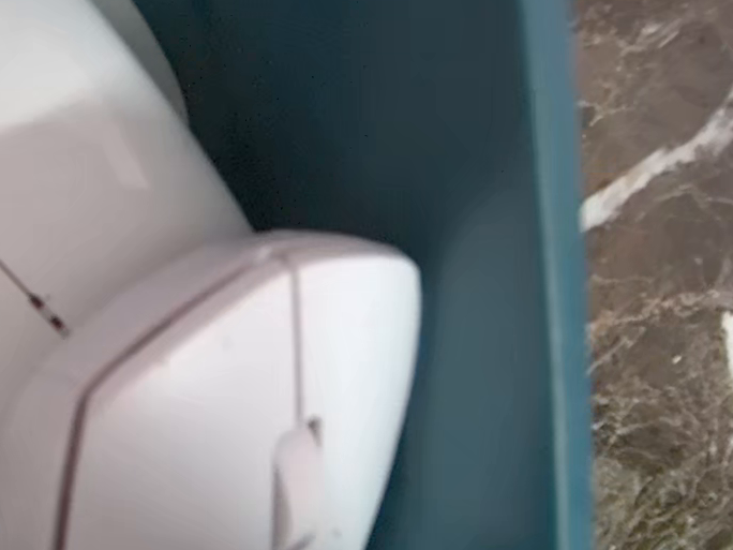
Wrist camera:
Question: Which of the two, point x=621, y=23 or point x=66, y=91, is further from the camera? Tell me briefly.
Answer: Point x=621, y=23, I'd say.

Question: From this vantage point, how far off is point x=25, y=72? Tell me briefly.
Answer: It's 2.8 inches away.

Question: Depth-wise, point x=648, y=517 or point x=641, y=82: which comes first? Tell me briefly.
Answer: Point x=641, y=82 is closer.

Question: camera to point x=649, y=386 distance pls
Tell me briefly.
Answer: Looks like 8.6 inches.

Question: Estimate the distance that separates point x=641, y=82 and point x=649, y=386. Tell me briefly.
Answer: It's about 3.0 inches.

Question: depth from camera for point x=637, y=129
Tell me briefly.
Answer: Depth: 7.3 inches.

